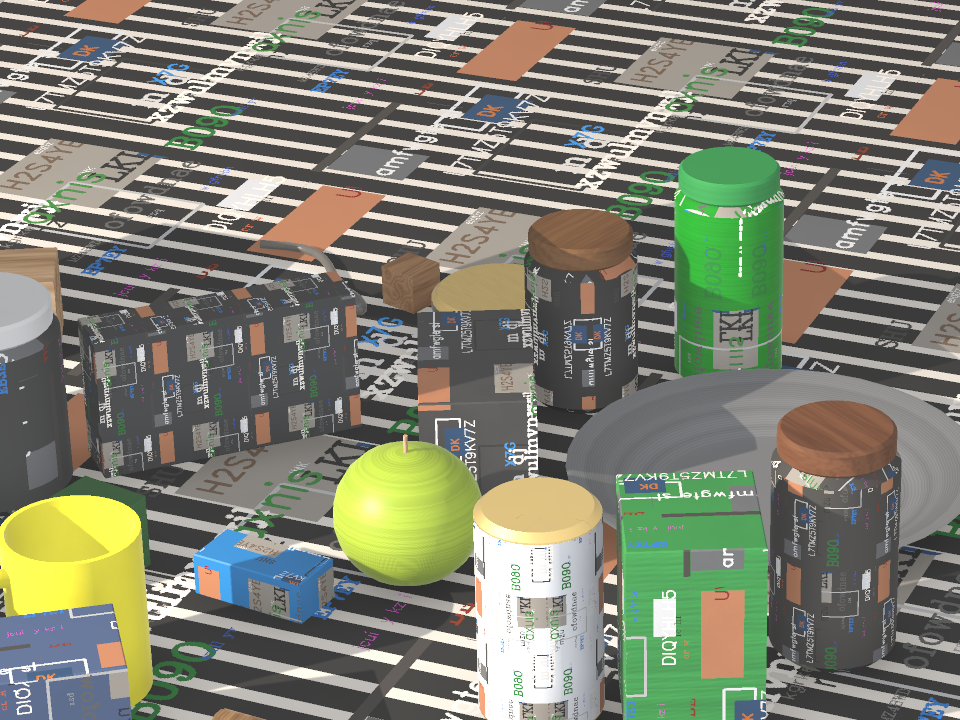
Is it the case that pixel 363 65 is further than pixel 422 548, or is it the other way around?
pixel 363 65

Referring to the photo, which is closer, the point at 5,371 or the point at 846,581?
the point at 846,581

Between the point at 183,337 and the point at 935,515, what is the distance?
1.474 feet

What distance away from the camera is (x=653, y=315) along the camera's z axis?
223.0cm

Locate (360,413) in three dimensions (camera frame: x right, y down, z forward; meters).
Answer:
(-0.072, 0.032, 2.096)

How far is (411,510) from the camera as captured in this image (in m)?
1.88

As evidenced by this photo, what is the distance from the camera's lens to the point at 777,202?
2086 millimetres

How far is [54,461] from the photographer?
6.608 feet

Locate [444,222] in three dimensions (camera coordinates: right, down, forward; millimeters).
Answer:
(-24, -94, 2368)

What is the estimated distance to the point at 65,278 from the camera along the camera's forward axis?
230.2 centimetres

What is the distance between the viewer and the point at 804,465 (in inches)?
70.26

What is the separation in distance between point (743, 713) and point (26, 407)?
47.8 centimetres

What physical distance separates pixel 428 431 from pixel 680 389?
7.54 inches

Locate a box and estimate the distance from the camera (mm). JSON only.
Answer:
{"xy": [691, 596], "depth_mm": 1728}

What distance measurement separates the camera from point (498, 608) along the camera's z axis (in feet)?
5.76

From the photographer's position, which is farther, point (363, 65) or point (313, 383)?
point (363, 65)

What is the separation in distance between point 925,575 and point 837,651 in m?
0.12

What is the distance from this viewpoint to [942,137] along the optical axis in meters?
2.48
